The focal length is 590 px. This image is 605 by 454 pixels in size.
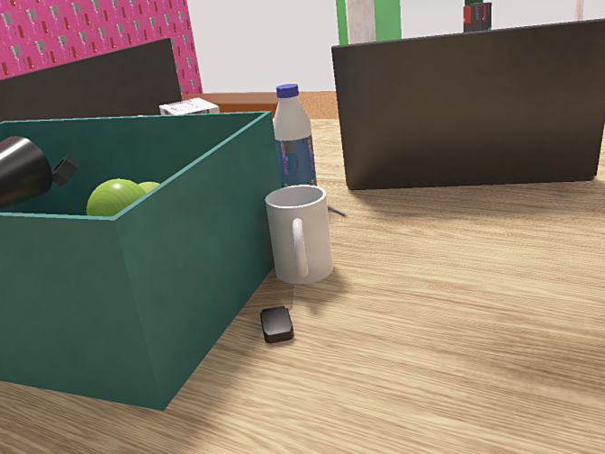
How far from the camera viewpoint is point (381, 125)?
816 mm

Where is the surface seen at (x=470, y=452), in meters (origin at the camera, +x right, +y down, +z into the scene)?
(0.114, 0.154, 0.407)

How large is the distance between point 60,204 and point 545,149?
2.190 feet

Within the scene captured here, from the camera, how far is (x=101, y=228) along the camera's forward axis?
41.3cm

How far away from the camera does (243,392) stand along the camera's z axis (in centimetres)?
48.7

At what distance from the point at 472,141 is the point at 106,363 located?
1.841 feet

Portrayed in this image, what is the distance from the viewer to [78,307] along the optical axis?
17.96 inches

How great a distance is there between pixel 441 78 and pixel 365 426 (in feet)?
1.604

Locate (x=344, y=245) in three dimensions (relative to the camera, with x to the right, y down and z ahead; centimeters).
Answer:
(5.0, 2.2, 71.8)

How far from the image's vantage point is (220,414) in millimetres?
465

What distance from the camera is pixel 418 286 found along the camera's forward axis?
0.612 meters

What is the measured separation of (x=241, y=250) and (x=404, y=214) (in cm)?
26.9

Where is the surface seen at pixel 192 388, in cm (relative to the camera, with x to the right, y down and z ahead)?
(-9.4, 13.8, 49.8)

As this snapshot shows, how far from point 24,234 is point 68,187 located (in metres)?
0.380

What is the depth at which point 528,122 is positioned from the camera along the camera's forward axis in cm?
78.2

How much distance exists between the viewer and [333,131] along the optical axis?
1.193m

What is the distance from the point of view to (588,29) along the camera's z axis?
70.7 cm
